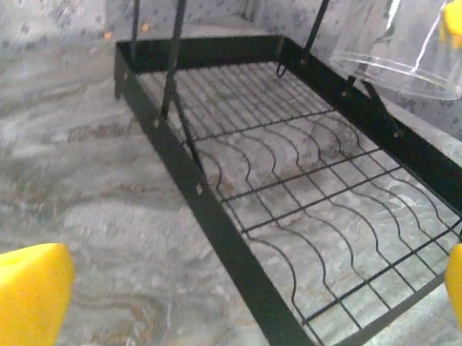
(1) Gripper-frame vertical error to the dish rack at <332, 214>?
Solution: 192mm down.
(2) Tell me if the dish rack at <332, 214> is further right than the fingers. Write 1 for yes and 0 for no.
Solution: 1
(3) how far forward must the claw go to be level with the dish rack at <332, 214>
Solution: 258mm forward.
